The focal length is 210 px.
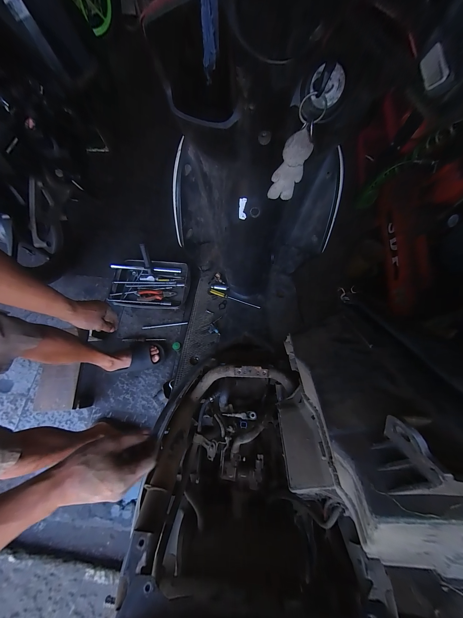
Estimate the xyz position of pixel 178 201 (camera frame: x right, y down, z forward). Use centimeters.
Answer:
(-12.8, -26.1, 51.8)

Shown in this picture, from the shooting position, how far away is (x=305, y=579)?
0.343 meters

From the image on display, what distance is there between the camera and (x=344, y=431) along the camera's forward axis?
20.6 cm

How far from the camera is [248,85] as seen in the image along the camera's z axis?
0.906ft

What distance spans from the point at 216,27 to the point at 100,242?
1.064 m

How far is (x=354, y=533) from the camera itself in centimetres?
31.1

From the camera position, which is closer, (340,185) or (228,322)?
(340,185)

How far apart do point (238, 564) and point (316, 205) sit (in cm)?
71.4

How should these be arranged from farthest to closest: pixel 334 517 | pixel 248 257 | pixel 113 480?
pixel 248 257, pixel 334 517, pixel 113 480

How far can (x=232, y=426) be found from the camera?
16.60 inches

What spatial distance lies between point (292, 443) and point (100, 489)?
286mm

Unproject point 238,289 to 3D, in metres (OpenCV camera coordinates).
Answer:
(0.025, -0.068, 0.762)

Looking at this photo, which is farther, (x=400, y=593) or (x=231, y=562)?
(x=400, y=593)

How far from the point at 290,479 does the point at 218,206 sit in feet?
1.857

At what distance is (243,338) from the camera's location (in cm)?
70.4

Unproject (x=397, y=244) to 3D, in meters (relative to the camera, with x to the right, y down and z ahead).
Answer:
(0.677, -0.265, 0.875)

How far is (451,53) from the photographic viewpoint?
0.145 metres

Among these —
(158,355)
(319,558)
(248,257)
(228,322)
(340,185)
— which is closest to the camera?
(319,558)

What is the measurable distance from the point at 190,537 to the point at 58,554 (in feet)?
2.728

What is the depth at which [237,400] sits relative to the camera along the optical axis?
19.64 inches

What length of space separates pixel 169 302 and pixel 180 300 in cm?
5.2

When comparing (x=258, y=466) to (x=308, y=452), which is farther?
(x=258, y=466)

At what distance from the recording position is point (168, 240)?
1.093m
